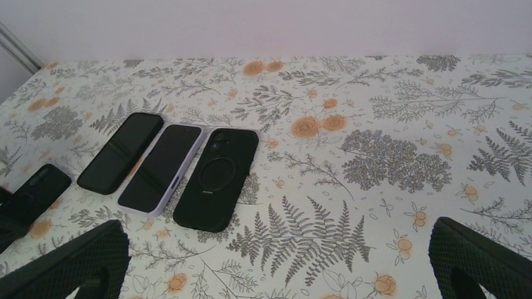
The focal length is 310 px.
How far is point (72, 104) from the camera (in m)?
0.630
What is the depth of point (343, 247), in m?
0.320
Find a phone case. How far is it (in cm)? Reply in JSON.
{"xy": [154, 213], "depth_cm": 39.4}
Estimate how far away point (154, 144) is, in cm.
49.2
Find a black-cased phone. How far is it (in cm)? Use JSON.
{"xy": [203, 212], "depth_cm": 37.8}
